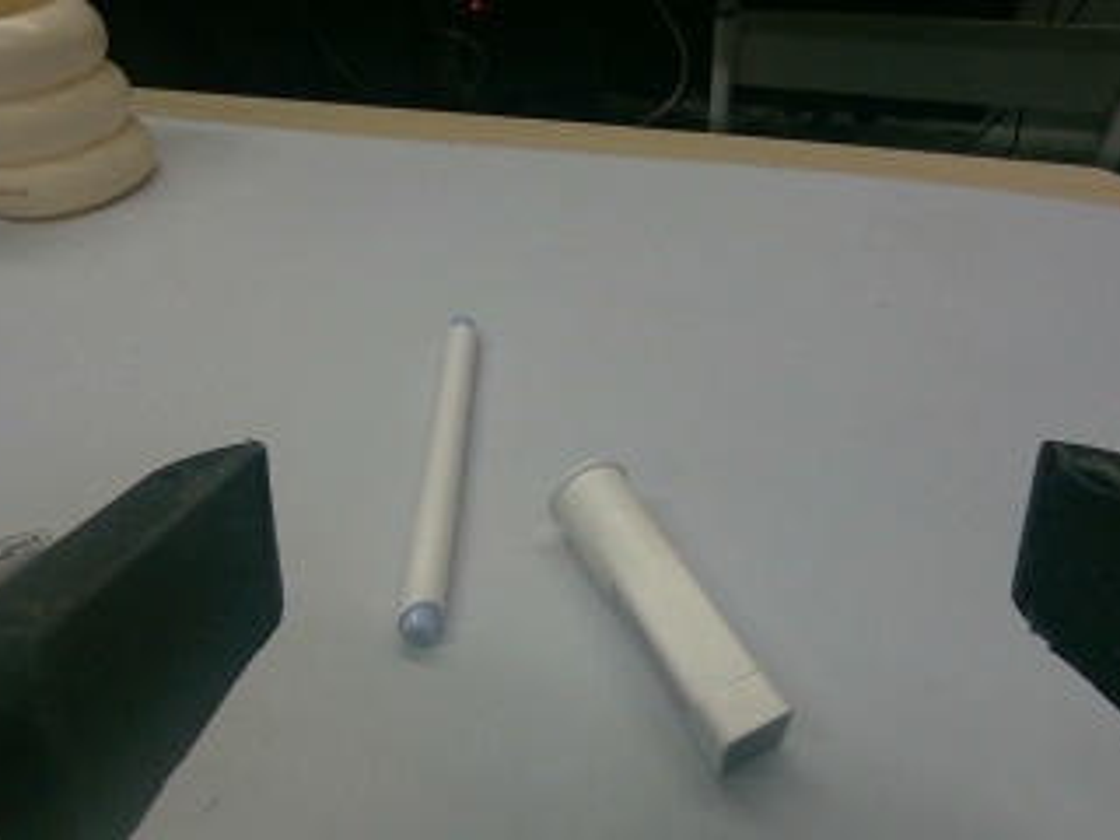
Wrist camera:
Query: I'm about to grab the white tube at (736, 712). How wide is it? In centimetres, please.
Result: Looks like 1.9cm.
